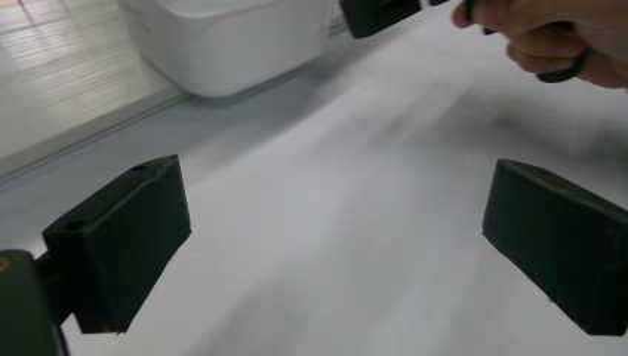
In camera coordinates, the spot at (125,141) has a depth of 189 mm.
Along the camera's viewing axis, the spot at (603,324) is 66 mm out.
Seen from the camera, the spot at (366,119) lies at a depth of 229 mm.
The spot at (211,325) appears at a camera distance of 131 mm.
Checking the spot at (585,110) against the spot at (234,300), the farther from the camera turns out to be the spot at (585,110).
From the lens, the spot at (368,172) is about 196 mm away.
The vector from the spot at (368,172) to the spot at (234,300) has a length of 104 mm.
